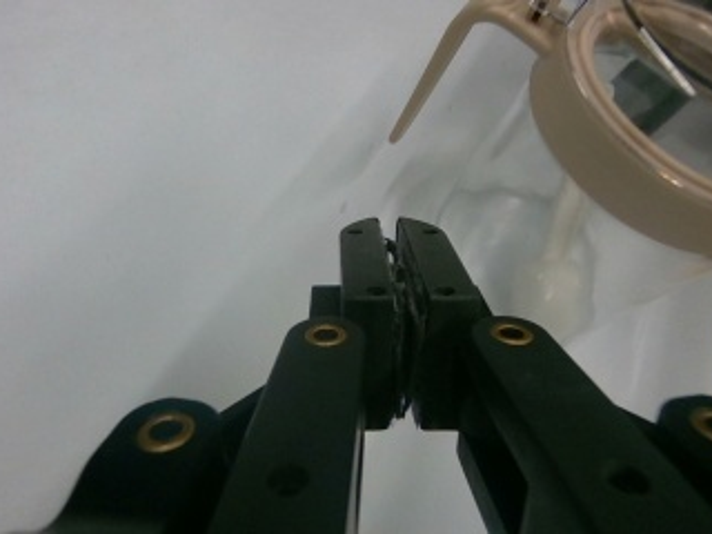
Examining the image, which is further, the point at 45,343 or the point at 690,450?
the point at 45,343

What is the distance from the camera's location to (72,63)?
0.642ft

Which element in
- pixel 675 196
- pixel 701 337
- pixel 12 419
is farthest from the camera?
pixel 701 337

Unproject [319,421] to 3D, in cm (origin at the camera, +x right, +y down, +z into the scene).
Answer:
(-0.4, 1.8, 5.7)

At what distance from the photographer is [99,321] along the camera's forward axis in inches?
5.98

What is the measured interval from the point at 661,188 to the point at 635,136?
1.3 cm

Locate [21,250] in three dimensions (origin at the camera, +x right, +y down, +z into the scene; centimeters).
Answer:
(-10.9, -0.5, 15.6)

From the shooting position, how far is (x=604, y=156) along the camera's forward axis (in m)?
0.11

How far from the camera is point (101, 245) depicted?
163mm

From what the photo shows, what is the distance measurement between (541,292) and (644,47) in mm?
83

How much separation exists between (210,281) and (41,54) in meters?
0.12

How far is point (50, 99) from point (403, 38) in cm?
17.0

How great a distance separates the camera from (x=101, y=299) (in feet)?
0.51

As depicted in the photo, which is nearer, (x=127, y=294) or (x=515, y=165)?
(x=127, y=294)

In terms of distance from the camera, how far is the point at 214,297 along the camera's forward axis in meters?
0.17

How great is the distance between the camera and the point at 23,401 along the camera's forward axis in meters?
0.14

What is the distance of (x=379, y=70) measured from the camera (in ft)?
0.79
